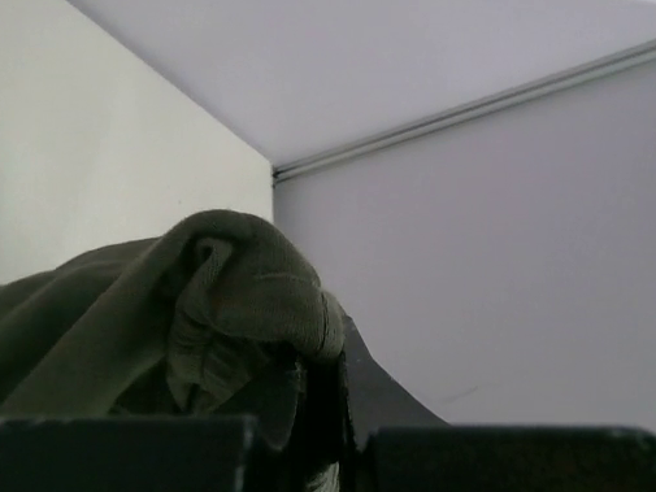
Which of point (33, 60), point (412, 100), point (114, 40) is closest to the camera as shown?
point (33, 60)

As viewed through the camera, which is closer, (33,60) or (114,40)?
(33,60)

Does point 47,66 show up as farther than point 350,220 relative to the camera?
No

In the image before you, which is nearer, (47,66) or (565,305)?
(47,66)

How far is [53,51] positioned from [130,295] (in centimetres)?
69.9

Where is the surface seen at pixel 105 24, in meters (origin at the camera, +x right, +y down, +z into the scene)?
(-0.343, -0.341, 0.787)

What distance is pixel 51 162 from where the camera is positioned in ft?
2.124

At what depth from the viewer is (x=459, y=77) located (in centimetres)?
96.9

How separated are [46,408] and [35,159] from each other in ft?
1.972

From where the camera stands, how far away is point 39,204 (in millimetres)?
619

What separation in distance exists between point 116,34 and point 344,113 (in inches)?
17.58

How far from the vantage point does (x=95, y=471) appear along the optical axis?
0.107 feet

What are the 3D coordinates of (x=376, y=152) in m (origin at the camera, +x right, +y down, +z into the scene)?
(0.104, -0.211, 1.158)

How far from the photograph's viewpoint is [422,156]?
1.097 m

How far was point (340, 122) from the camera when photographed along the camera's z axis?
108.6cm

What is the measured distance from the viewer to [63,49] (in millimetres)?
705

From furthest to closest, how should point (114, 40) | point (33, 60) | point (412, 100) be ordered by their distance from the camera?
point (412, 100), point (114, 40), point (33, 60)

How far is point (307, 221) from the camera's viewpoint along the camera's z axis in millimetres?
1192

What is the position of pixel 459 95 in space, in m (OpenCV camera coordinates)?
(0.257, -0.300, 1.023)

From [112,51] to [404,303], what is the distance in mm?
676

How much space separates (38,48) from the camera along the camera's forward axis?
667 millimetres

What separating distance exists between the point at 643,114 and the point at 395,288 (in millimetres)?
546

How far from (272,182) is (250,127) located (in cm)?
18.3
